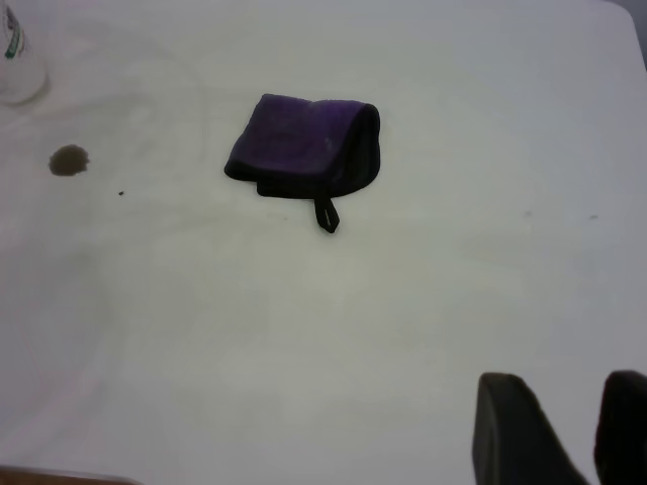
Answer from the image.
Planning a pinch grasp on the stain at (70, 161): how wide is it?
Around 36 mm, I'd say.
